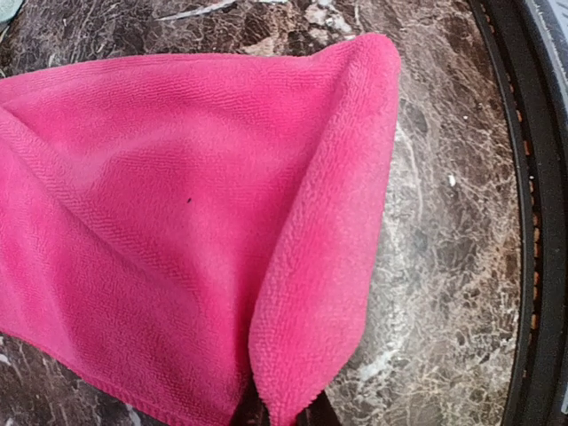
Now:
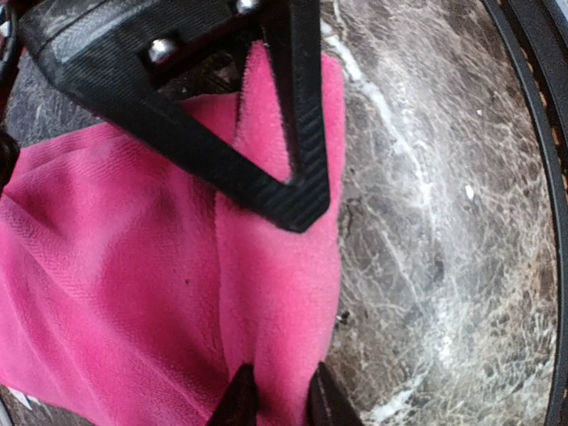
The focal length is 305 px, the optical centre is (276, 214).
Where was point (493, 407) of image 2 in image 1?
[463, 375]
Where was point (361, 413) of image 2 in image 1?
[348, 371]
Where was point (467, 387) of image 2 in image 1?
[442, 353]
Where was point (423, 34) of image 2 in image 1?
[427, 47]
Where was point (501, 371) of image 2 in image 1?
[471, 341]
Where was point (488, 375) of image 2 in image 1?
[460, 344]
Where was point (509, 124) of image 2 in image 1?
[489, 131]
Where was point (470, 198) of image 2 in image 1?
[452, 185]
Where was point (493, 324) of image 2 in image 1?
[466, 296]
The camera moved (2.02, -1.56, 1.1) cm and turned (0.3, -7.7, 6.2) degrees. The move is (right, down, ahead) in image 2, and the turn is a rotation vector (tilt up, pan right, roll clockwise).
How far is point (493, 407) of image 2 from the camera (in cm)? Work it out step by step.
In image 1: (463, 375)
Lens distortion: too large to triangulate
Depth by eye: about 9.1 cm
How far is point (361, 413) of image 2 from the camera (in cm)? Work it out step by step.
In image 1: (348, 371)
Lens distortion: too large to triangulate
Depth by eye: about 10.2 cm
